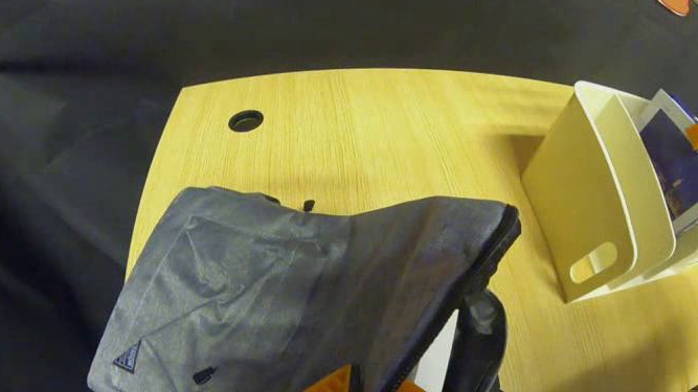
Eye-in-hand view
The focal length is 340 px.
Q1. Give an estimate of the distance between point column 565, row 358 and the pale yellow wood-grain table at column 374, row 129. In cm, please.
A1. 46.2

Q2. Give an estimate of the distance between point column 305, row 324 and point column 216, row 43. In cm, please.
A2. 52.0

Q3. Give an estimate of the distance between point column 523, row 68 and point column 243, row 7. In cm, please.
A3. 57.7

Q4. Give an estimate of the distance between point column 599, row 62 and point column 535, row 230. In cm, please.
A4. 51.6

